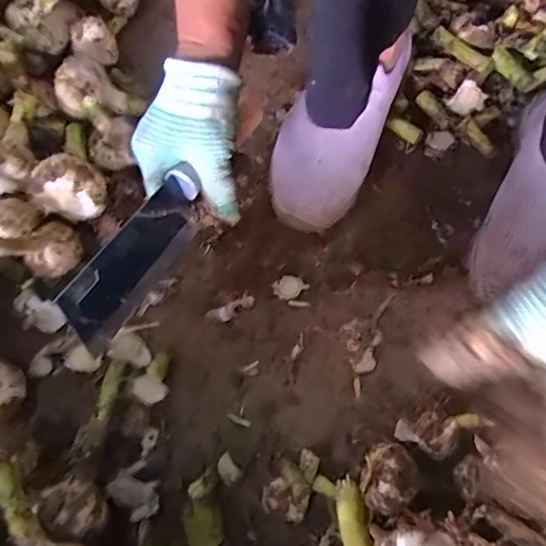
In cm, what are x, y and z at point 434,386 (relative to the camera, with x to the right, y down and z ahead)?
(14.3, 10.1, 38.6)

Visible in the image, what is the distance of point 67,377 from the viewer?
39.5cm

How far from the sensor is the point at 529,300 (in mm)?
201

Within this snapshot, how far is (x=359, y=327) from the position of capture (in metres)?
0.40

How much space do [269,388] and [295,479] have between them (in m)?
0.08

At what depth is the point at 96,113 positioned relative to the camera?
1.353ft

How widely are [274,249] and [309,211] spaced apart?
55 millimetres

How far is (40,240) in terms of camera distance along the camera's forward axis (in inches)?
15.70

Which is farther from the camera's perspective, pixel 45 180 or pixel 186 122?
pixel 45 180

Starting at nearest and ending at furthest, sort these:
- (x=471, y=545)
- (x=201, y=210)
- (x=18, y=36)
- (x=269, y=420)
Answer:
(x=471, y=545) < (x=201, y=210) < (x=269, y=420) < (x=18, y=36)

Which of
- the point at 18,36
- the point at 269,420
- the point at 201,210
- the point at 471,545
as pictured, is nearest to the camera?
the point at 471,545

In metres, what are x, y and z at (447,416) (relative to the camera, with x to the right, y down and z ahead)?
(0.139, 0.115, 0.347)

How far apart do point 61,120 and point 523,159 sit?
44.2 cm

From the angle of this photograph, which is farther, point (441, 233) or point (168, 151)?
point (441, 233)

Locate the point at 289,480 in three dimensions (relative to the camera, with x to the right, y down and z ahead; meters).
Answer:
(0.014, 0.164, 0.344)

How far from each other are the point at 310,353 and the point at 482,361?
0.20m

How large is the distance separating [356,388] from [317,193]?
181mm

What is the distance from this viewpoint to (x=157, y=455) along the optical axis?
37.1cm

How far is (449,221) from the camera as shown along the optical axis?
1.430ft

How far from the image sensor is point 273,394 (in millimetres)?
391

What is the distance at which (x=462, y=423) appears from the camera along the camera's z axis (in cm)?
32.9

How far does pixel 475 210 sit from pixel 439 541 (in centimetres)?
30.1

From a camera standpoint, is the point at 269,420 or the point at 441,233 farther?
the point at 441,233
